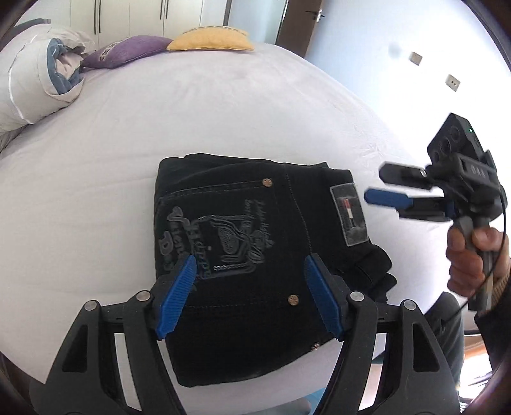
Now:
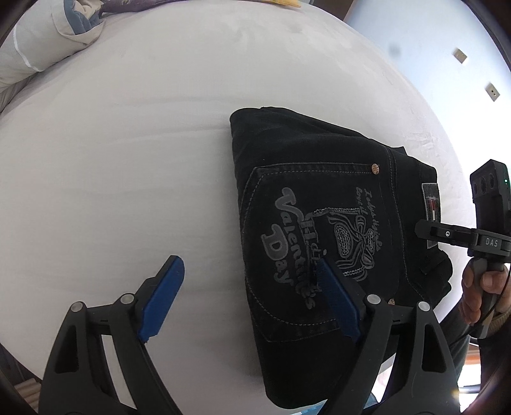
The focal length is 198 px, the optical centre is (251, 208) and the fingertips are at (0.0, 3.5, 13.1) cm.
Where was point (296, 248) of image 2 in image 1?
[180, 245]
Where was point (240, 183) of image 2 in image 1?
[156, 209]
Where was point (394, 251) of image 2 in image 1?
[291, 248]
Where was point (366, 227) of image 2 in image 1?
[253, 228]
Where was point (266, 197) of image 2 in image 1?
[163, 214]
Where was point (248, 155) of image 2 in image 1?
[159, 190]
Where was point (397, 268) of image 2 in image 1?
[297, 263]
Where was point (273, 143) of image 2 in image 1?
[176, 179]
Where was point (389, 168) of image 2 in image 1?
[286, 179]
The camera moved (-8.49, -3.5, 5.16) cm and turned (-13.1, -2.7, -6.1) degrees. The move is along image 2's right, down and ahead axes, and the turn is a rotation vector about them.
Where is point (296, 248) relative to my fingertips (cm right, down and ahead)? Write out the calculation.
Same point in image 1: (180, 245)
Lens distortion: too large to triangulate
Depth by eye ~ 12.7 cm
Right of the camera ~ 3.0 cm
Down from the camera ~ 2.7 cm
Offset = (right, down, depth) - fingertips = (3.0, 2.7, 12.7) - (0.0, 3.5, 13.1) = (3.0, -0.8, -0.4) cm
Would the fingertips close on that exact spot? maybe
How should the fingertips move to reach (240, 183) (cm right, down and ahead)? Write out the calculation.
Same point in image 1: (156, 209)
Lens distortion: too large to triangulate
Depth by eye ~ 14.8 cm
Right of the camera = (x - centre x) * depth / focal length = (240 - 251) * 14.8 / 198 = -0.8 cm
Down from the camera = (y - centre y) * depth / focal length = (183 - 208) * 14.8 / 198 = -1.9 cm
Offset = (right, down, depth) - fingertips = (-0.8, -1.9, 14.8) - (0.0, 3.5, 13.1) = (-0.8, -5.4, 1.7) cm
Would the fingertips close on that exact spot? no
